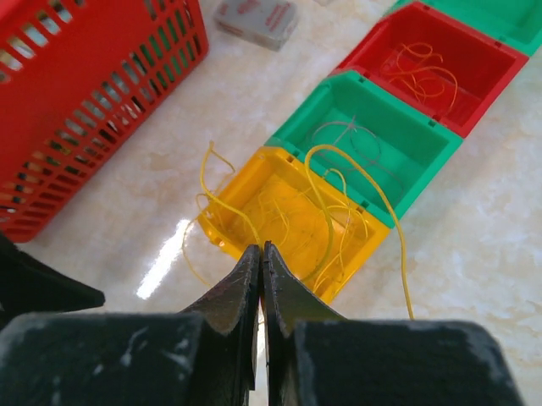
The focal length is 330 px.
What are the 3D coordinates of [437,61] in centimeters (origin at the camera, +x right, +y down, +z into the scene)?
(21.4, -18.6, 42.1)

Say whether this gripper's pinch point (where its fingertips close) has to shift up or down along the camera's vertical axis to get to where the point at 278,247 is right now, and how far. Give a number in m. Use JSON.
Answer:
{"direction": "down", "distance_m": 0.030}

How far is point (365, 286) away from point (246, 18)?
1.325ft

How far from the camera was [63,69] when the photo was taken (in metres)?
0.32

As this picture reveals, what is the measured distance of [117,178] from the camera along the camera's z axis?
1.515ft

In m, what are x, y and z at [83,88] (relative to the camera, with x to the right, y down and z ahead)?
(-0.203, -0.127, 0.355)

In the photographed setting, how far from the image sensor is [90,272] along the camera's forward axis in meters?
0.43

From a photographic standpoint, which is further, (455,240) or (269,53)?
(269,53)

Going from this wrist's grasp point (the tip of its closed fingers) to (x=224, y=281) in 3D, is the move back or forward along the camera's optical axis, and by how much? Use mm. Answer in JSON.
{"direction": "back", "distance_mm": 49}

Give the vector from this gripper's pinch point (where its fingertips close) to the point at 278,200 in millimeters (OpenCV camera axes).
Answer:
(13, -27, 270)

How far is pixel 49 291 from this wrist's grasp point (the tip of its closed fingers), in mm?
234

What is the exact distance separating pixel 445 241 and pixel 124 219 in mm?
404

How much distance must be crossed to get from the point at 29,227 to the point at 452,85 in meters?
0.58

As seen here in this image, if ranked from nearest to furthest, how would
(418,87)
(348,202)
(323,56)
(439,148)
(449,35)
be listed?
(348,202)
(439,148)
(449,35)
(418,87)
(323,56)

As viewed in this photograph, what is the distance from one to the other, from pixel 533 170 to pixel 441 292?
7.36 inches

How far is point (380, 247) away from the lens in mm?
391

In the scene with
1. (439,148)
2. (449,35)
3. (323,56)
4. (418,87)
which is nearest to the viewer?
(439,148)

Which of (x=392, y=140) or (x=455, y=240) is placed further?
(x=392, y=140)

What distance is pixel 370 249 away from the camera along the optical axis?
314 millimetres

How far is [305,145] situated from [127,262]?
0.903 feet

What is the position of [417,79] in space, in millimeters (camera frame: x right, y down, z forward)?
(197, -170, 441)

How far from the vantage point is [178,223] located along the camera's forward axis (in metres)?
0.43

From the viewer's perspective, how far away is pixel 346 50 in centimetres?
47.2

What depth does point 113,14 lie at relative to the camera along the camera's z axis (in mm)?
326

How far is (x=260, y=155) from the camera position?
0.39 meters

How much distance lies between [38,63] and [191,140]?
0.20 meters

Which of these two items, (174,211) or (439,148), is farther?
(174,211)
